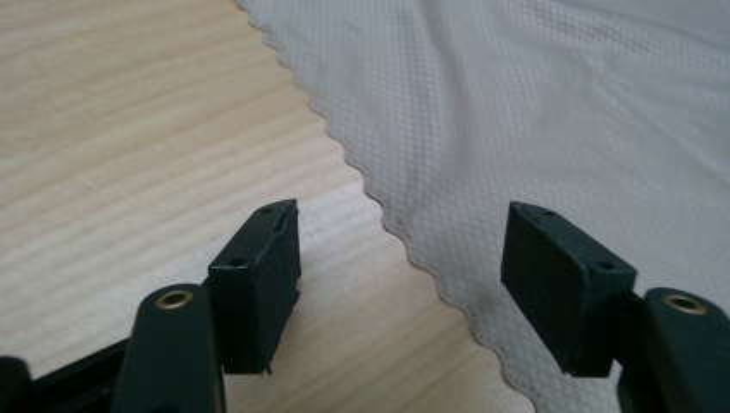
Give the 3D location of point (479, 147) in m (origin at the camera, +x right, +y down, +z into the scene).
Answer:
(0.043, -0.022, 0.139)

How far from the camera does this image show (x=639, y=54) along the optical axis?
175 mm

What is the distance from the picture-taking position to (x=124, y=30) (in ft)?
0.493

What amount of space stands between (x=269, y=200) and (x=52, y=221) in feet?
0.206

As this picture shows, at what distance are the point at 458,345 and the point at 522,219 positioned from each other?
4.2 cm

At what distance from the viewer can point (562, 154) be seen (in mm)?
141

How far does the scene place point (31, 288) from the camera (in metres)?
0.100

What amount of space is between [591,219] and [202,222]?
0.129 m

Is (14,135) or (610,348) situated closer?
(610,348)

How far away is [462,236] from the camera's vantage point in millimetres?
121

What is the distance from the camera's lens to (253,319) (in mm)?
67

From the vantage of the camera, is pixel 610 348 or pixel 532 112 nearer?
pixel 610 348

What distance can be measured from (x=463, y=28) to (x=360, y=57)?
5.4cm

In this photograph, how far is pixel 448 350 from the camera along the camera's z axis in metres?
0.103

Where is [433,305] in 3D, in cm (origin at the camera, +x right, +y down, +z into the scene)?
(2.0, 2.9, 10.9)

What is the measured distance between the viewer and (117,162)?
0.121 meters

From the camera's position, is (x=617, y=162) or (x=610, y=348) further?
(x=617, y=162)
